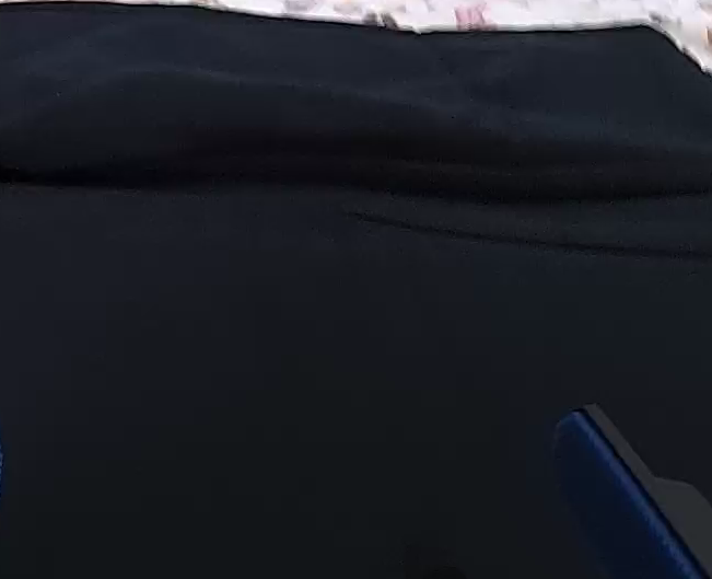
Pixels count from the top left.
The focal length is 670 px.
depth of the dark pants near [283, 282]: 19 cm.
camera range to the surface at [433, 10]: 42 cm.
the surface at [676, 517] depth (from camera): 8 cm.
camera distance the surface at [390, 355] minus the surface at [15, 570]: 6 cm.
